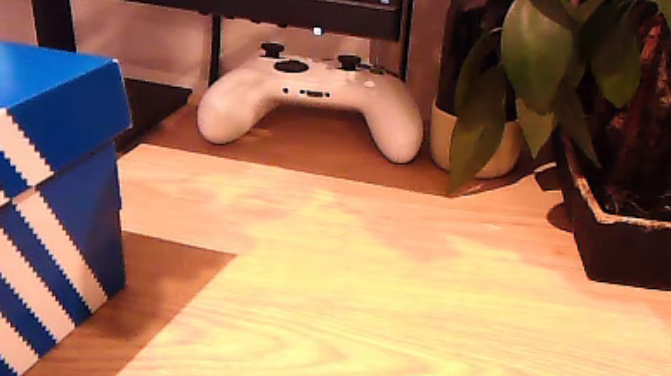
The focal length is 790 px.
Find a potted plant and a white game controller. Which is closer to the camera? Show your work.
Potted plant: at (642, 47), depth: about 45.1 cm
White game controller: at (245, 94), depth: about 56.0 cm
Comparison: 45.1 < 56.0
Closer: potted plant
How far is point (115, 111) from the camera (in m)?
0.35
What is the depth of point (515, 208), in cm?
52.3
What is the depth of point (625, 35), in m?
0.42
